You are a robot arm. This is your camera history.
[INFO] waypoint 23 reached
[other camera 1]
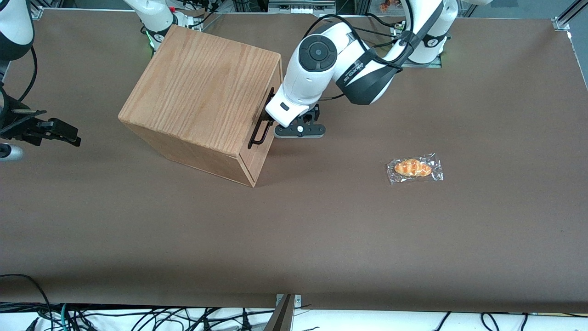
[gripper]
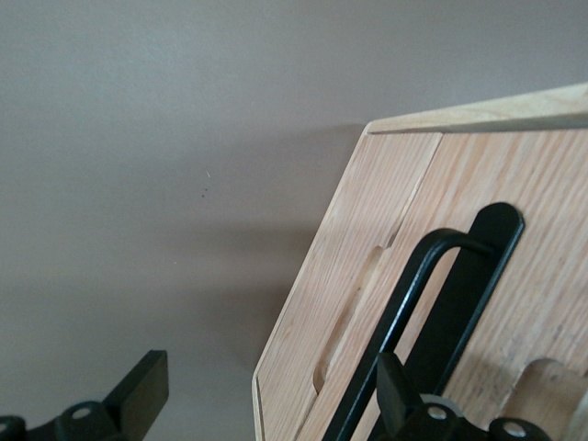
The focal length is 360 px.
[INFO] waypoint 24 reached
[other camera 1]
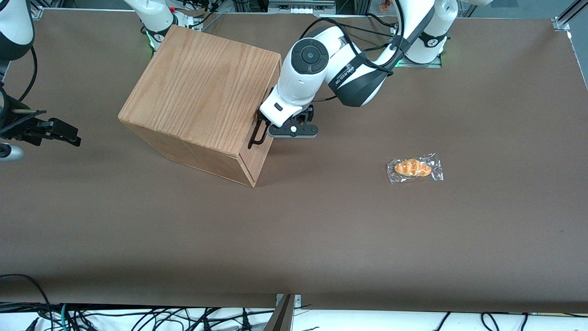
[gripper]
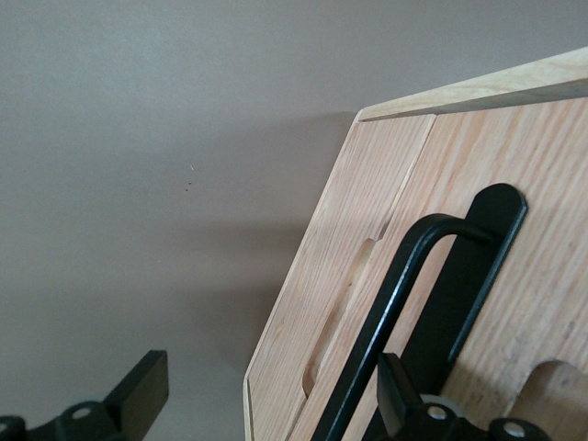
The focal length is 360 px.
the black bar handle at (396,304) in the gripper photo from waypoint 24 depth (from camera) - 13.9 centimetres
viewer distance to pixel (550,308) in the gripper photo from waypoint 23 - 13.3 centimetres
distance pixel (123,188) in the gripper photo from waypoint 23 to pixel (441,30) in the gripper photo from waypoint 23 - 38.4 centimetres
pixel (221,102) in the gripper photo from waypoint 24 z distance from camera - 35.1 centimetres
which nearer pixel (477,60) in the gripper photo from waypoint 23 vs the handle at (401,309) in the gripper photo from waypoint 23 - The handle at (401,309) in the gripper photo from waypoint 23
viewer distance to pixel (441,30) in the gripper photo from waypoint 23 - 39.4 centimetres
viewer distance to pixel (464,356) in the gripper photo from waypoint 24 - 14.2 centimetres
